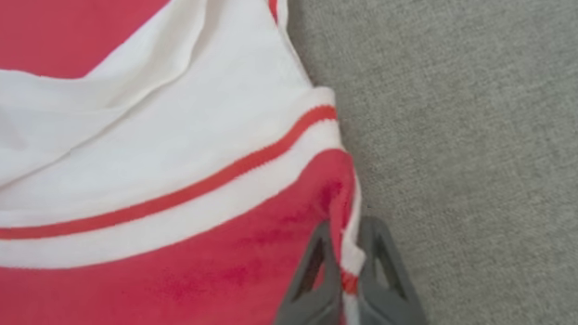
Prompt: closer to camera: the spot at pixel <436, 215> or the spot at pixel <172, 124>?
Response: The spot at pixel <436, 215>

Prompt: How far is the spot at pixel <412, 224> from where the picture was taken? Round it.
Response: 13 cm

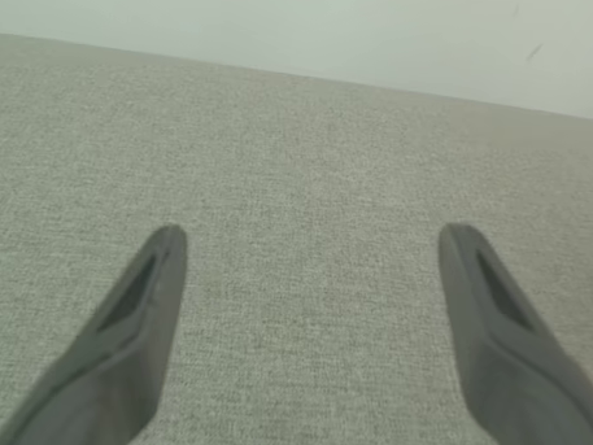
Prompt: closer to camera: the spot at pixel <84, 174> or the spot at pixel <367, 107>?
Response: The spot at pixel <84, 174>

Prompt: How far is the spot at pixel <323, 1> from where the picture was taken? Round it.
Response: 60 cm

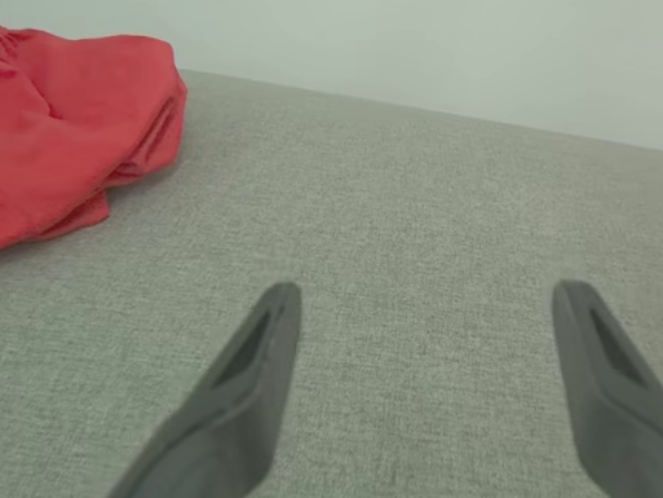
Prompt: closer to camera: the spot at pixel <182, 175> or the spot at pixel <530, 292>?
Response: The spot at pixel <530, 292>

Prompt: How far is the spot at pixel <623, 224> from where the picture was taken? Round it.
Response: 33 cm

